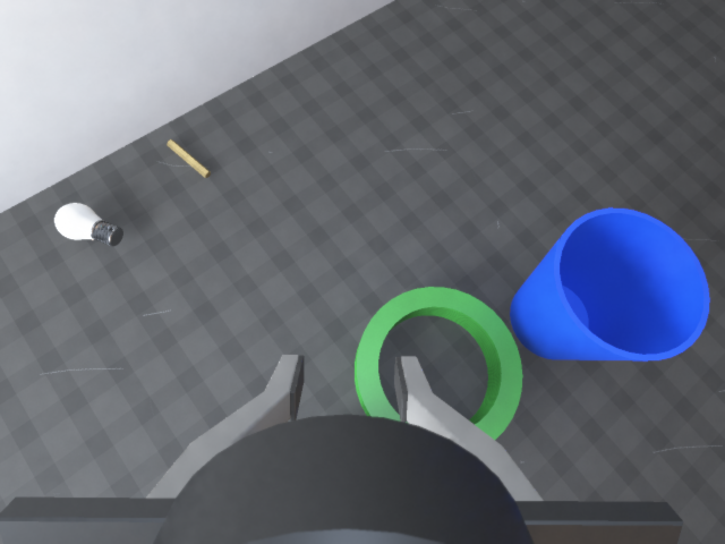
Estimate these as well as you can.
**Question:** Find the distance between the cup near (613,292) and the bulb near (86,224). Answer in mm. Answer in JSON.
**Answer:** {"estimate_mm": 342}

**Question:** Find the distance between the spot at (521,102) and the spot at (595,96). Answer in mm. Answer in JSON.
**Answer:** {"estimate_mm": 66}

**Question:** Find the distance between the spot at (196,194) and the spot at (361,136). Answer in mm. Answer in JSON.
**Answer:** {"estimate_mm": 132}

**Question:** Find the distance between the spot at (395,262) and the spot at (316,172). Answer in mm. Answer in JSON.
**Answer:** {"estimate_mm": 91}

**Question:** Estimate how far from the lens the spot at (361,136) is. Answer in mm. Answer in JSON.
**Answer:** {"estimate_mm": 349}

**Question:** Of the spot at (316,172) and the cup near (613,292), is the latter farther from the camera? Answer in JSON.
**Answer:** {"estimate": false}

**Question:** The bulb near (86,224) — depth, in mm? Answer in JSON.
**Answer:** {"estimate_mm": 289}

